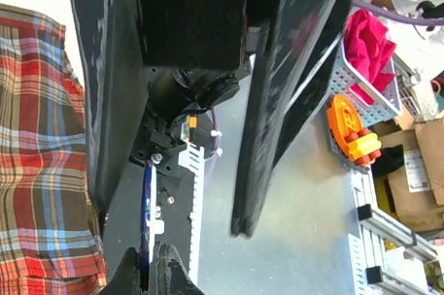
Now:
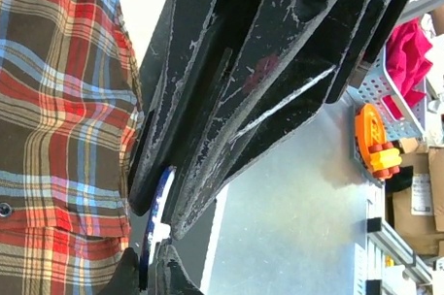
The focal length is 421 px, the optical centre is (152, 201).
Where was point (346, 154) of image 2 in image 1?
[323, 148]
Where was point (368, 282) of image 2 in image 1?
[368, 270]
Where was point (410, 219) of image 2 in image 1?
[409, 197]
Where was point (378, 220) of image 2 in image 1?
[367, 207]
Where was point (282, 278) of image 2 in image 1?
[273, 282]
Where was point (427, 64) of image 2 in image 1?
[390, 45]
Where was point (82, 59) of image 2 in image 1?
[34, 113]
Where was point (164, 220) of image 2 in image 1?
moved
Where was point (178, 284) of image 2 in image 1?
on the gripper
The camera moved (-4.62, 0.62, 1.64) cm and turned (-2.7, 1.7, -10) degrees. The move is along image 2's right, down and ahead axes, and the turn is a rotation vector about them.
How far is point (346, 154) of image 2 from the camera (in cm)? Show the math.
In image 1: (323, 148)
Lens distortion: small
Corrected for the turn = (323, 148) rotated by (2.7, -1.7, 10) degrees = (318, 158)
Disparity in x = 318 − 346 = -28 px
Pixels from centre = 318 − 152 = 166 px
Depth = (focal length × move right − pixels from centre × move ahead) ÷ disparity = (421 × (-4.62) − 166 × 1.64) ÷ (-28) = (-1945.02 − 272.24) ÷ (-28) = -2217.26 ÷ (-28) = 79.2 cm
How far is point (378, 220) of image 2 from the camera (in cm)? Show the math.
In image 1: (367, 207)
Lens distortion: small
Corrected for the turn = (367, 207) rotated by (2.7, -1.7, 10) degrees = (349, 223)
Disparity in x = 349 − 378 = -29 px
Pixels from centre = 349 − 152 = 197 px
Depth = (focal length × move right − pixels from centre × move ahead) ÷ disparity = (421 × (-4.62) − 197 × 1.64) ÷ (-29) = (-1945.02 − 323.08) ÷ (-29) = -2268.1 ÷ (-29) = 78.2 cm
